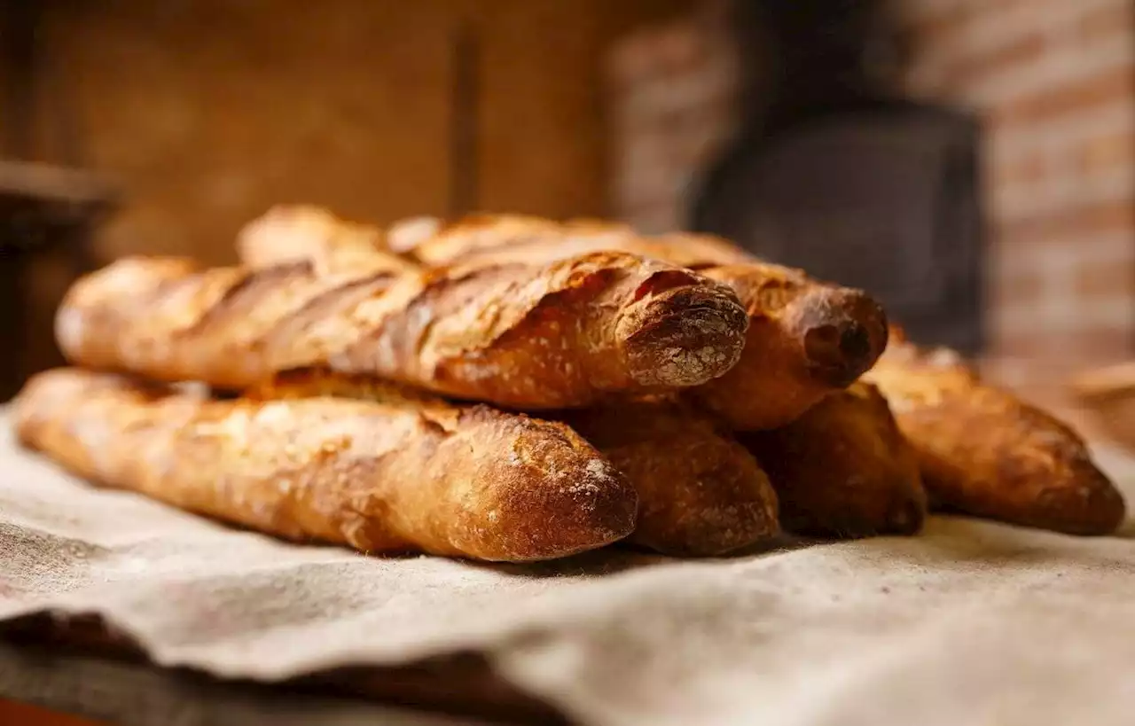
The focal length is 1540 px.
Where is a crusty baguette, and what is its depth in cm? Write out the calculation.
Location: (413, 325)
Edges: (61, 320), (742, 331)
Span in pixels = √((742 - 61)² + (331 - 320)²) = 681 px
Actual span ≈ 33.0 cm
Distance from the camera = focal length · actual span / span in pixels = 1540 · 33.0 / 681 = 74.6 cm
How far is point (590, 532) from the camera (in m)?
0.677
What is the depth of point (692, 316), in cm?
68.6
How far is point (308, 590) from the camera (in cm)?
66.9
